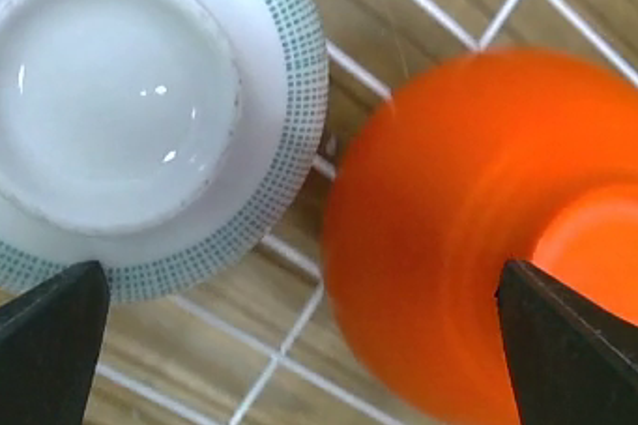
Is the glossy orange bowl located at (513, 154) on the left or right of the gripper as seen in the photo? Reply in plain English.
Right!

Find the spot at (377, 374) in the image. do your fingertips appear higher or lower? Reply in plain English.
In the image, the fingertips appear higher than the spot at (377, 374).

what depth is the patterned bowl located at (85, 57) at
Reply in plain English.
14.2 centimetres, roughly.

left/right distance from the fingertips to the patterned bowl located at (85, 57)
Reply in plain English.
I'd say 4.1 centimetres left.

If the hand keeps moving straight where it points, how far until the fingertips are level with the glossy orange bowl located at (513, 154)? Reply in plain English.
Roughly 3.7 centimetres.

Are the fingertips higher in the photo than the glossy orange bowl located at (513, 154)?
No.

